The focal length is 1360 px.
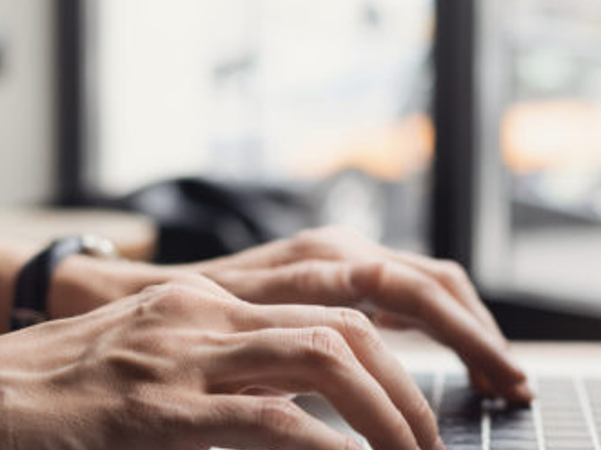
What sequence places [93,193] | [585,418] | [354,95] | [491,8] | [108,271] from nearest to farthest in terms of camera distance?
[585,418] < [108,271] < [491,8] < [354,95] < [93,193]

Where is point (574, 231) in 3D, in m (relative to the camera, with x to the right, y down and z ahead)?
(0.67, 0.02, 3.30)

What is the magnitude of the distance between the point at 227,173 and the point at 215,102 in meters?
0.21

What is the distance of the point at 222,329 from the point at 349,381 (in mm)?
64

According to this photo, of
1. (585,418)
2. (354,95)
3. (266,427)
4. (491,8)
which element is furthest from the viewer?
(354,95)

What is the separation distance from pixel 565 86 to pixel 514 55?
0.31 m

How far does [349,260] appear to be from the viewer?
0.80 m

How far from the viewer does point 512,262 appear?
2982 millimetres

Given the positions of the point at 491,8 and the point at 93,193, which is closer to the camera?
the point at 491,8

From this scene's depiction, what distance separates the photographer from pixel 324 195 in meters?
3.62

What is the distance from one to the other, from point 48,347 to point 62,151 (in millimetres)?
3739

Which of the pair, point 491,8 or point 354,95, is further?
point 354,95

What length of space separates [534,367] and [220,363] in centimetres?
34

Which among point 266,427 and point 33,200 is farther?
point 33,200

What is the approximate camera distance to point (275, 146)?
374cm

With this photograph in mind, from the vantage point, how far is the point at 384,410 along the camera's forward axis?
538 mm

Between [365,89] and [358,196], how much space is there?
0.31 m

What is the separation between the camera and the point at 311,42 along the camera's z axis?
356cm

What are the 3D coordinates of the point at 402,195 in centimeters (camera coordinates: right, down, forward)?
(25, -7, 330)

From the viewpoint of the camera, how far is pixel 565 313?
2.71m

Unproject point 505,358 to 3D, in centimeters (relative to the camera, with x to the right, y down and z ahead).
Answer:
(11, 7, 73)

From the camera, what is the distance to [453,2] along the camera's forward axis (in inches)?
113

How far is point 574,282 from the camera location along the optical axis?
10.7ft
